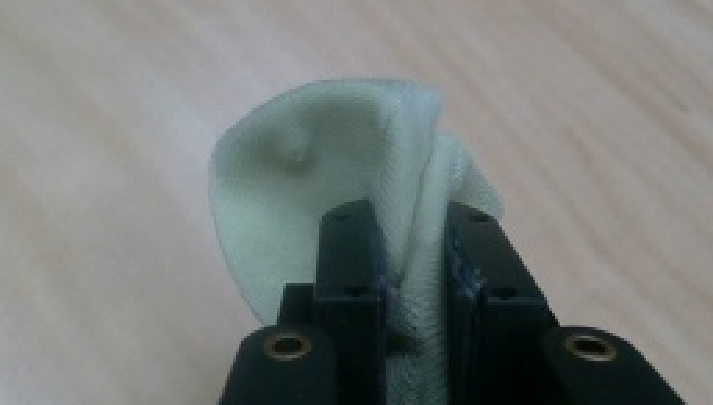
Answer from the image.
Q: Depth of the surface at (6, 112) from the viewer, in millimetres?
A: 200 millimetres
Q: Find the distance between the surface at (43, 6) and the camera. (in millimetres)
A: 223 millimetres
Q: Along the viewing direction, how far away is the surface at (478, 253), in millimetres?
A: 86 millimetres
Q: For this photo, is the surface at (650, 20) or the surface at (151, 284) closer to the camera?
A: the surface at (151, 284)
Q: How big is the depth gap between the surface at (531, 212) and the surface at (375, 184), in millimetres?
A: 124 millimetres
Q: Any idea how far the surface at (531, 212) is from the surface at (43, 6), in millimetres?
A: 196 millimetres
